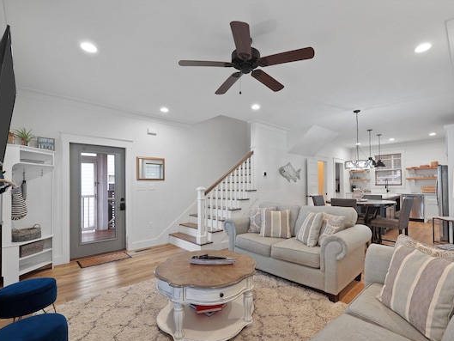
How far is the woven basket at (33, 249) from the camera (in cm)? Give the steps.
Edge pixels: (19, 252), (44, 244)
Real size ≈ 36.1 cm
Size in pixels = sqrt((44 - 19)^2 + (252 - 244)^2) = 26 px
Focal length ≈ 230 px
Depth = focal length * real size / size in pixels = 230 * 36.1 / 26 = 319.3 cm
